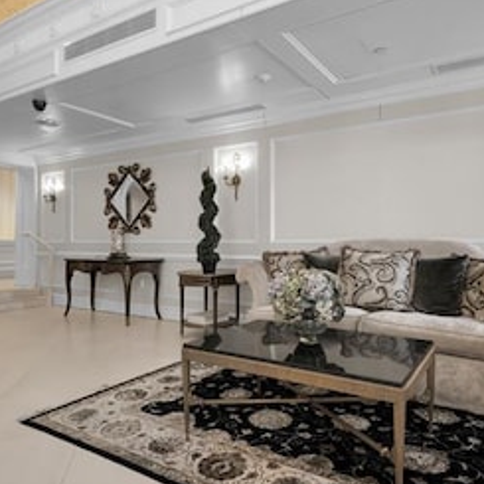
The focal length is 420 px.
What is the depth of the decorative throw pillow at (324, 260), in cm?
394.2
